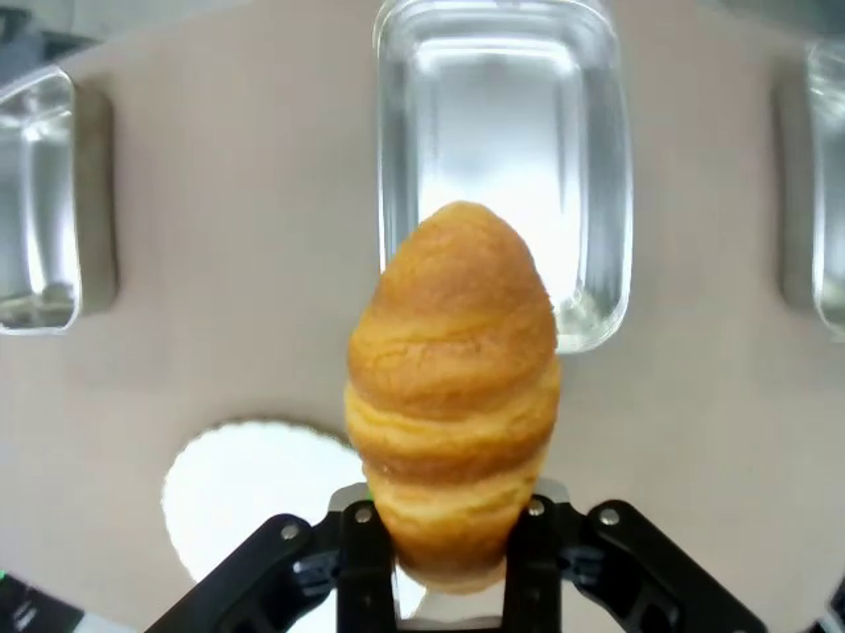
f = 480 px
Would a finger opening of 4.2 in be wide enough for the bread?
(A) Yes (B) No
(A)
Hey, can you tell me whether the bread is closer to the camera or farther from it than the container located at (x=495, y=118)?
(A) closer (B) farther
(A)
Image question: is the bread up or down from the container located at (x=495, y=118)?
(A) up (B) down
(B)
